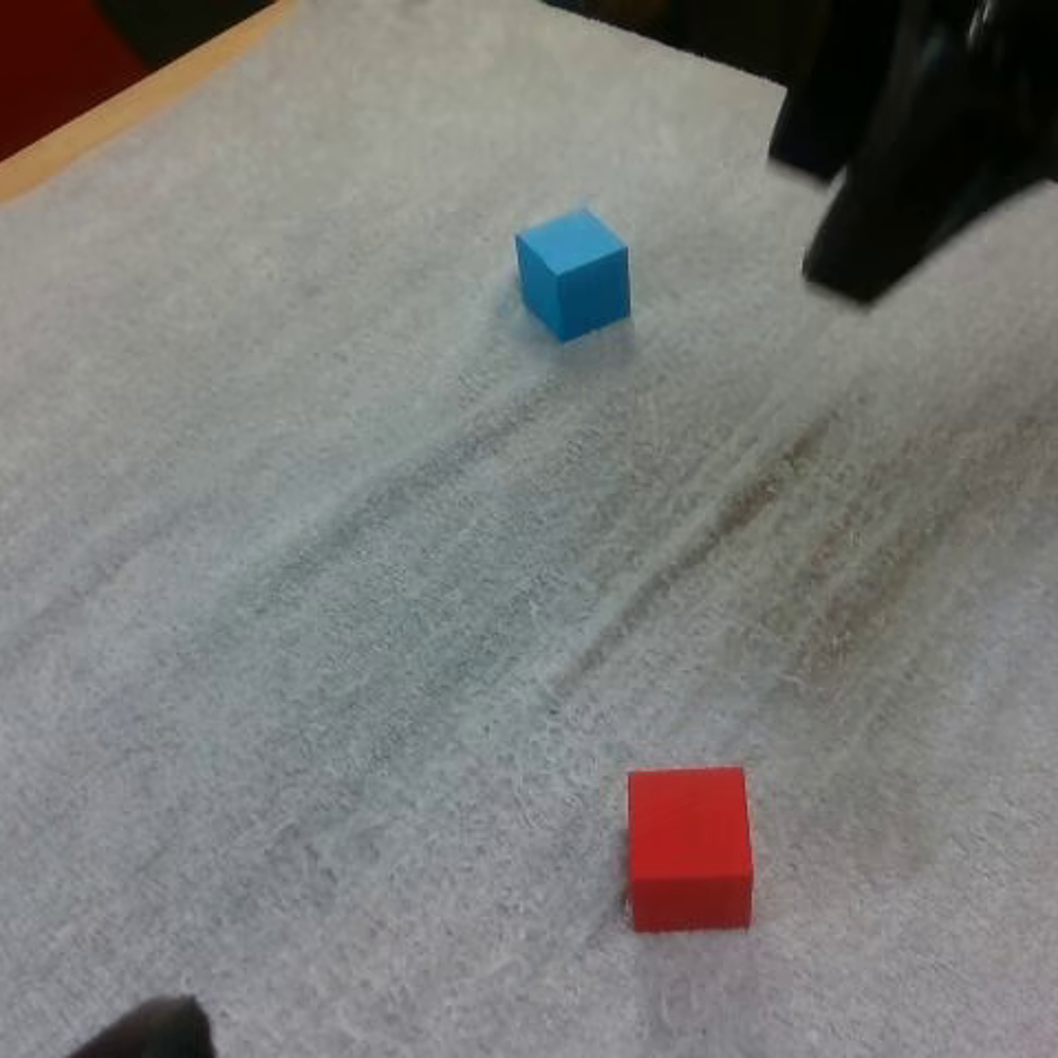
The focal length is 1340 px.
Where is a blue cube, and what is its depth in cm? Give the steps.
Pixel: (574, 263)
Edge pixels: (555, 221), (595, 326)
Apparent size = sqrt((595 - 555)^2 + (326 - 221)^2) = 112 px
True size: about 5.2 cm
Distance = focal length * true size / apparent size = 1340 * 5.2 / 112 = 62.2 cm
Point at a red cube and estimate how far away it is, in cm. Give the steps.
Pixel: (691, 843)
Edge pixels: (685, 769), (693, 928)
Apparent size = sqrt((693 - 685)^2 + (928 - 769)^2) = 159 px
True size: about 5.2 cm
Distance = focal length * true size / apparent size = 1340 * 5.2 / 159 = 43.8 cm
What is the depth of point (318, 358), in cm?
64.0
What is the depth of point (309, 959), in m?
0.452
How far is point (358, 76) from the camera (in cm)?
79.0
